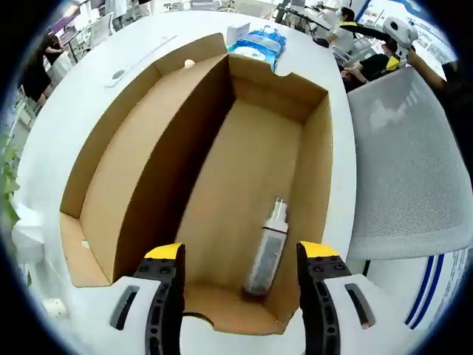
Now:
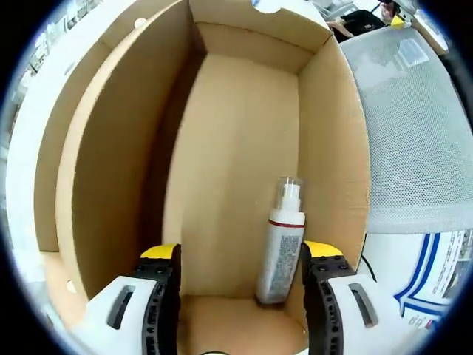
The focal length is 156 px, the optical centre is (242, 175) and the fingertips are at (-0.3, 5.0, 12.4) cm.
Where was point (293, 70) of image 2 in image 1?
[299, 119]
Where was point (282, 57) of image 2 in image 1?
[290, 109]
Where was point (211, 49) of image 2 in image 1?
[238, 96]
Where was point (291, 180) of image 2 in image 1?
[280, 199]
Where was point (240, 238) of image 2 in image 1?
[238, 238]
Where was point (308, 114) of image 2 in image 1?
[303, 154]
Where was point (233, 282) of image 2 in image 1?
[225, 274]
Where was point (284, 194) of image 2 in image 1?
[274, 208]
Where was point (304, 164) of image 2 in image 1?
[295, 189]
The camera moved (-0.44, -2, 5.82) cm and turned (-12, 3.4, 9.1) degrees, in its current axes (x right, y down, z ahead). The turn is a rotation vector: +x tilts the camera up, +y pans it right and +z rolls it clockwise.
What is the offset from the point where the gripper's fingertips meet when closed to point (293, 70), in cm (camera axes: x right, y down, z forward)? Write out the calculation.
Match in image 1: (299, 119)
Lens distortion: too large to triangulate
Depth by eye ≈ 16.6 cm
Right of the camera ≈ 6.9 cm
Down from the camera ≈ -14.1 cm
Offset = (right, down, depth) − fingertips = (6.9, -14.1, 16.6) − (-0.3, 5.0, 12.4) = (7.2, -19.1, 4.2) cm
Between the fingers? no
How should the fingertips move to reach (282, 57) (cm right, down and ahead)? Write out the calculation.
Match in image 1: (290, 109)
Lens distortion: too large to triangulate
Depth by eye ≈ 14.7 cm
Right of the camera ≈ 5.0 cm
Down from the camera ≈ -14.6 cm
Offset = (right, down, depth) − fingertips = (5.0, -14.6, 14.7) − (-0.3, 5.0, 12.4) = (5.3, -19.6, 2.3) cm
Between the fingers? no
